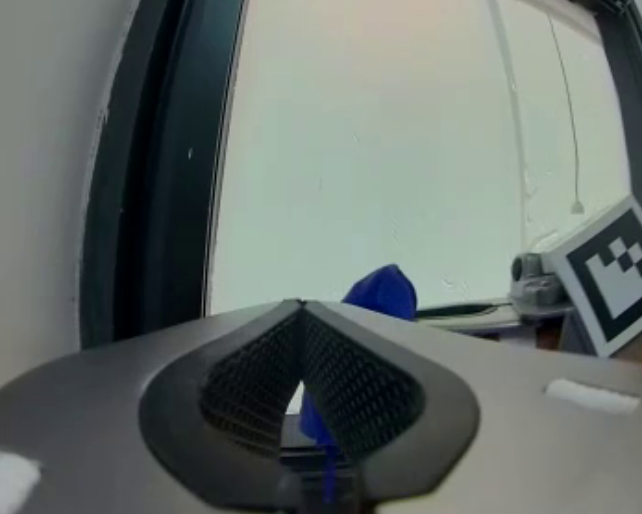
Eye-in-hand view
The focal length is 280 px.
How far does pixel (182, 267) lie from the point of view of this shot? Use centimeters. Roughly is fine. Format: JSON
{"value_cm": 20}
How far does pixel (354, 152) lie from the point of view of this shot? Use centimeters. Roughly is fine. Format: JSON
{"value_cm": 30}
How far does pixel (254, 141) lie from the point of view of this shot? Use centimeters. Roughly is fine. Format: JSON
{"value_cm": 28}
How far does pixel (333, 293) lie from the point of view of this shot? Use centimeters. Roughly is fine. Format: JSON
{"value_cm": 32}
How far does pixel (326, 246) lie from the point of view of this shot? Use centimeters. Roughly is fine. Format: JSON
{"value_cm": 31}
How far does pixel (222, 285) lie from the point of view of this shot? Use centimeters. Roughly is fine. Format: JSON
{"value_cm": 29}
